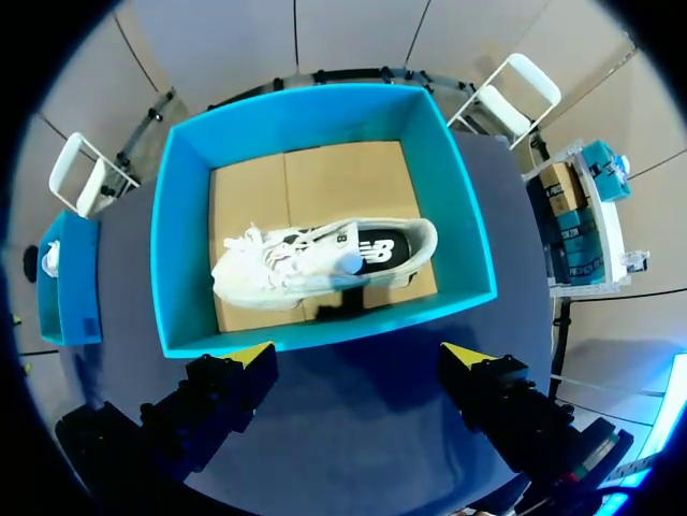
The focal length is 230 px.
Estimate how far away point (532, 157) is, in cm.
150.3
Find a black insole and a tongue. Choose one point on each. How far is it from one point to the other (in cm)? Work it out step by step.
Black insole: pixel (384, 247), depth: about 29.2 cm
Tongue: pixel (335, 253), depth: about 22.2 cm
Difference across the image: about 5.8 cm
Depth difference = 29.2 - 22.2 = 7.0 cm
Straight-line distance = sqrt(difference across the image^2 + depth difference^2) = sqrt(5.8^2 + 7.0^2) = 9.1 cm
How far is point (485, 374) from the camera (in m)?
0.069
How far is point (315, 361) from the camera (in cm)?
31.4
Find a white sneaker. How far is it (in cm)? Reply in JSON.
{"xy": [273, 269], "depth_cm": 23.7}
